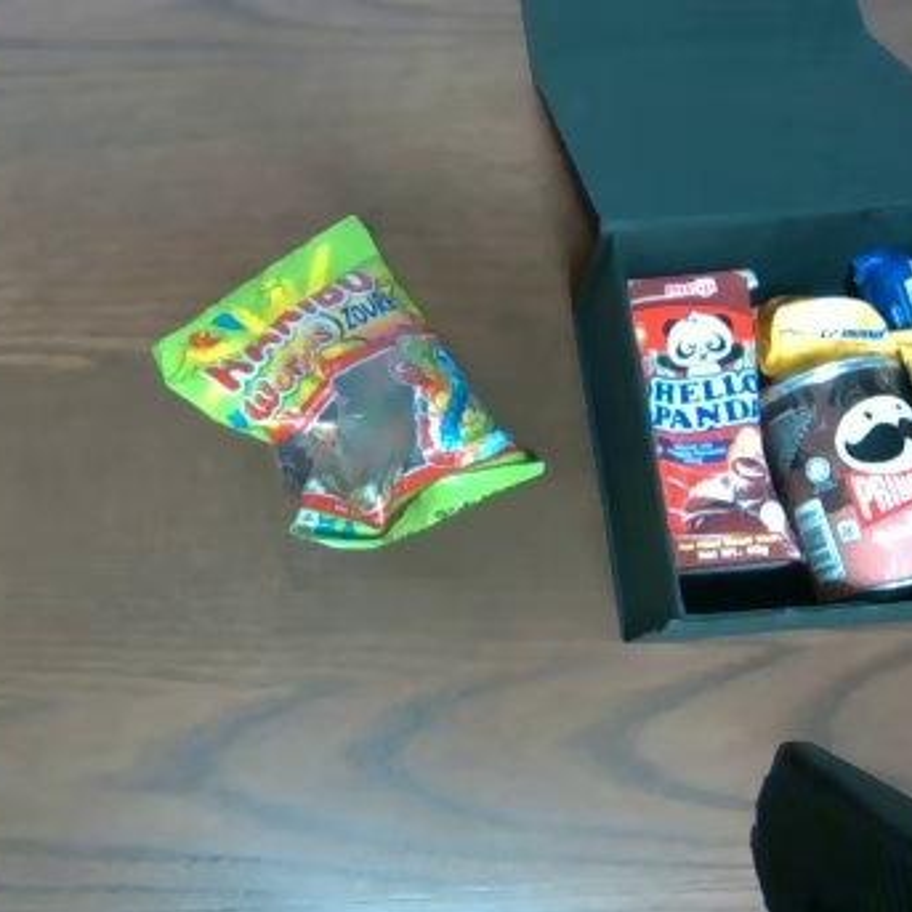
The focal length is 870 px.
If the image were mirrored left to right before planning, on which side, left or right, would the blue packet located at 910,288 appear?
left
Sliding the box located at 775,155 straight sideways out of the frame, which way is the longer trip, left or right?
left
